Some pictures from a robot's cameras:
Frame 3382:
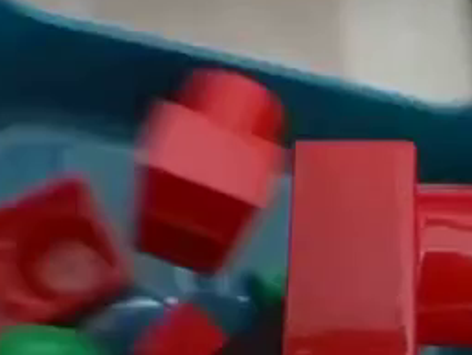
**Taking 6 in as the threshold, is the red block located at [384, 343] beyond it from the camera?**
No.

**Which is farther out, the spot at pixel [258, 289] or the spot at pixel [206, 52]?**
spot at pixel [258, 289]

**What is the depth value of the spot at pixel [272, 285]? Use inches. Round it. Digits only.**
8

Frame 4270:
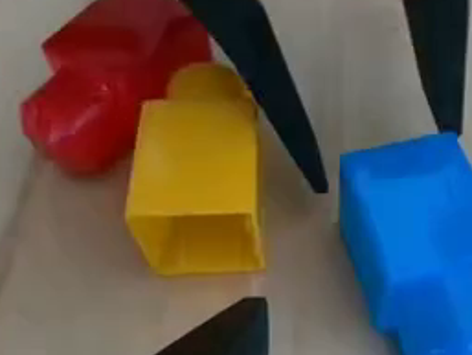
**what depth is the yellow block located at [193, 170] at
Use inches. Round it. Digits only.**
6

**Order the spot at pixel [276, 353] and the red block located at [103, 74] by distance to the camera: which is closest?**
spot at pixel [276, 353]

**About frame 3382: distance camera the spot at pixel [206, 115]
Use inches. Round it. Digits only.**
6

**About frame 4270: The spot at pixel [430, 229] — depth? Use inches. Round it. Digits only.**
5

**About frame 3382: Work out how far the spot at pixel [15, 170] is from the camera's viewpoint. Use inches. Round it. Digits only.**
8

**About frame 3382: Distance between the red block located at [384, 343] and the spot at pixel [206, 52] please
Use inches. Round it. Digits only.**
4

